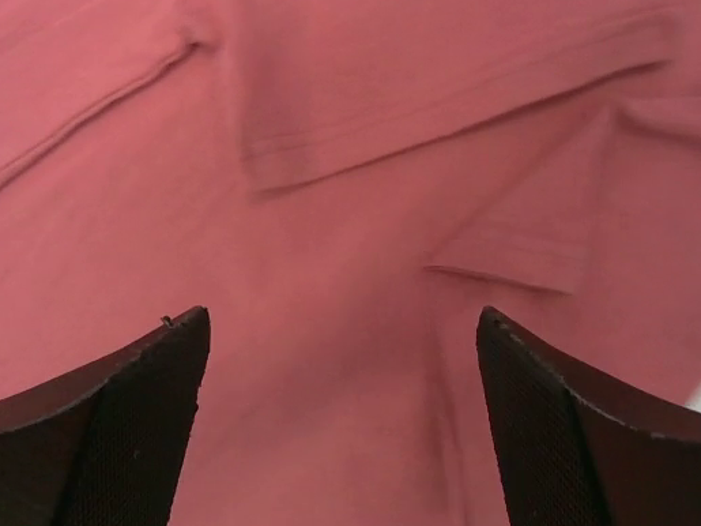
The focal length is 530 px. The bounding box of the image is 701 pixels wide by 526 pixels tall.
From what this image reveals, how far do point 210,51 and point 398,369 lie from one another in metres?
0.162

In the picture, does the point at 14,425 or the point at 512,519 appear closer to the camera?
the point at 14,425

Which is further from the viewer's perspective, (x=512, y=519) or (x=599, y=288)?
(x=599, y=288)

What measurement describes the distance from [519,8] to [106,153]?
18.9 centimetres

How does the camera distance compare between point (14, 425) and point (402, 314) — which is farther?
point (402, 314)

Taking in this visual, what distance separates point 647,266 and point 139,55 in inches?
9.39

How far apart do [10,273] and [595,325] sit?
0.872 ft

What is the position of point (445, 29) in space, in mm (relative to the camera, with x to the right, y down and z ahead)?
(40, -98, 218)

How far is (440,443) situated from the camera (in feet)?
0.763

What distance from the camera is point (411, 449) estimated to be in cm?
23.4

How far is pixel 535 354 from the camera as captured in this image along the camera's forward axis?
10.8 centimetres

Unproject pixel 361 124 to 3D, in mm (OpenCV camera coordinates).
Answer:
(5, -59, 225)

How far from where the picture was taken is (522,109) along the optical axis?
21.8 cm

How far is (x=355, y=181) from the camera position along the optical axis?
22.9cm

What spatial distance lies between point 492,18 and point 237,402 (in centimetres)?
19.9

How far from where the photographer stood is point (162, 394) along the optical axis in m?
0.115

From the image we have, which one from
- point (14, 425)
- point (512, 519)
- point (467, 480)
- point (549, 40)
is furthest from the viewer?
point (467, 480)

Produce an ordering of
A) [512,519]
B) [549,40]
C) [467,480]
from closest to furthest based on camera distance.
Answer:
[512,519]
[549,40]
[467,480]

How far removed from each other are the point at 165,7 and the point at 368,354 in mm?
177

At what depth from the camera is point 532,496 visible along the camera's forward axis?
4.00 inches

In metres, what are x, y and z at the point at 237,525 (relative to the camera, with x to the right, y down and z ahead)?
(-0.052, 0.120, 0.245)

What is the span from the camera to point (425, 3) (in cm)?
22.0

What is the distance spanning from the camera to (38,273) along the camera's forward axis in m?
0.249
